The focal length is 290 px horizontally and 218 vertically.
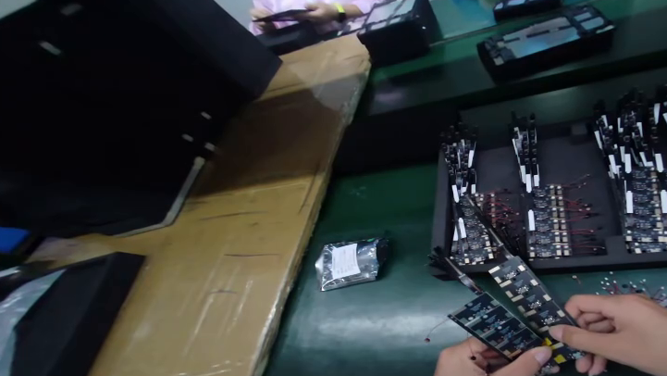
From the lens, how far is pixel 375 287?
0.404 meters

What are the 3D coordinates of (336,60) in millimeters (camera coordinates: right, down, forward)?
(27, -456, 982)

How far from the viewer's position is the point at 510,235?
29.6cm

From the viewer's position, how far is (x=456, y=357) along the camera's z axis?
0.205m

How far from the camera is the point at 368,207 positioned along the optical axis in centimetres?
53.3

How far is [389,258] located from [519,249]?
202 mm

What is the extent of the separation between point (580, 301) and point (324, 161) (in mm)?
560

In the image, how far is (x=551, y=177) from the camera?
1.060 feet

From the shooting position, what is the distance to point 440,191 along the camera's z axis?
1.313 feet

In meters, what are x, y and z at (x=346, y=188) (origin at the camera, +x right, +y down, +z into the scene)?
(0.022, 0.002, 0.607)

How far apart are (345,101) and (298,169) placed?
259 mm

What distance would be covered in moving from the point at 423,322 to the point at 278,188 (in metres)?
0.449

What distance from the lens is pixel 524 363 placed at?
0.593 feet

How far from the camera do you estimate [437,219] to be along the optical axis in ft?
1.222

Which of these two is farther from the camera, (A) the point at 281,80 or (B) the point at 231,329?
(A) the point at 281,80

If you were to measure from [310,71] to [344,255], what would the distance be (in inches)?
31.18

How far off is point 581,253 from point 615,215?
77 millimetres

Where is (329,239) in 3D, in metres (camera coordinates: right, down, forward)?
(-0.011, 0.111, 0.521)

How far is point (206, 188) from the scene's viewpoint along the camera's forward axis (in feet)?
2.768
